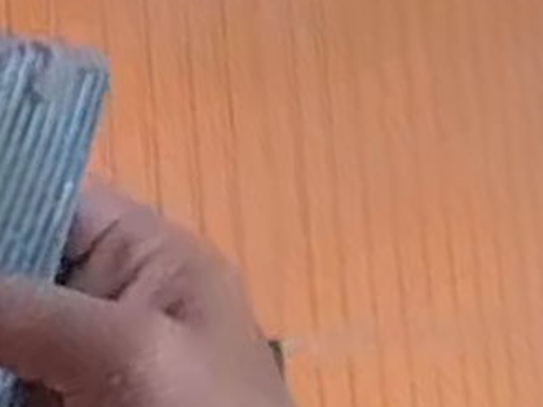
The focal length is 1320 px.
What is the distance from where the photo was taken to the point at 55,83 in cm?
30.5

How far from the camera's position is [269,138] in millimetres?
599

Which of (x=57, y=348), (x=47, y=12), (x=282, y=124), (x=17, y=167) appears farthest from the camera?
(x=282, y=124)

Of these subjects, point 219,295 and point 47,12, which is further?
point 47,12

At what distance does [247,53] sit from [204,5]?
34 mm

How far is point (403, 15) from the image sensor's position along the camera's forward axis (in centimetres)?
72.1

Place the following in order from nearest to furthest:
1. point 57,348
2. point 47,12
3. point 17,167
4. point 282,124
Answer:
1. point 57,348
2. point 17,167
3. point 47,12
4. point 282,124

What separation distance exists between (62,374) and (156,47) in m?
0.286

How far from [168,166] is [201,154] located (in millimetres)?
23

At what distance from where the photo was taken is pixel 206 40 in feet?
1.864

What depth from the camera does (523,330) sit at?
44.98 inches

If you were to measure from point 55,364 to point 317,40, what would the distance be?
0.388 meters

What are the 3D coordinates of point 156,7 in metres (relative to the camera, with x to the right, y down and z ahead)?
(-0.048, -0.082, 0.544)

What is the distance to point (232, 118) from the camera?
0.578 meters

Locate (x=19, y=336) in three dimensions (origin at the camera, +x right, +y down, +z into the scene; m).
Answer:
(-0.054, 0.028, 0.279)

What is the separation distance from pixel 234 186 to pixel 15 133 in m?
0.273

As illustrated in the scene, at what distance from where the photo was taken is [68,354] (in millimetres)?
274

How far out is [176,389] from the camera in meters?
0.274

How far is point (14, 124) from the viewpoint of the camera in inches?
11.89

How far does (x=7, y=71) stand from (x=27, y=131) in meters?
0.015

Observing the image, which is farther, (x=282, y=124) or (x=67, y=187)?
(x=282, y=124)

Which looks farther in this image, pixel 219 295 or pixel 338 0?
pixel 338 0

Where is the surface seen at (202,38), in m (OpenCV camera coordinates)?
(-0.030, -0.071, 0.566)
